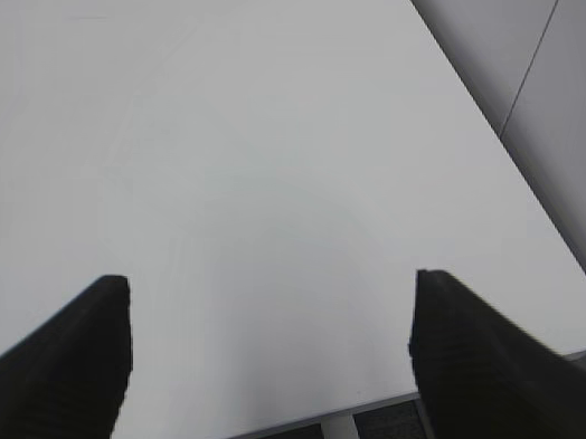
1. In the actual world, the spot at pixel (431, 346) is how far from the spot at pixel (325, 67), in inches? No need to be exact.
About 16 inches.
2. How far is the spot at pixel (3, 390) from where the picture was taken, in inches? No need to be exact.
About 3 inches.
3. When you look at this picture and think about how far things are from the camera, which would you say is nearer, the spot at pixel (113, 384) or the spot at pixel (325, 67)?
The spot at pixel (113, 384).
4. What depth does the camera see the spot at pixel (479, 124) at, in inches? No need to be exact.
About 18 inches.
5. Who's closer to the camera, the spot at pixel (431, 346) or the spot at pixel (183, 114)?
The spot at pixel (431, 346).
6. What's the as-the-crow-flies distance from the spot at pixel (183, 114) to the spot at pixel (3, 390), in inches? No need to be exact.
About 16 inches.
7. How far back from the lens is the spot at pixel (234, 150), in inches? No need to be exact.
About 17 inches.
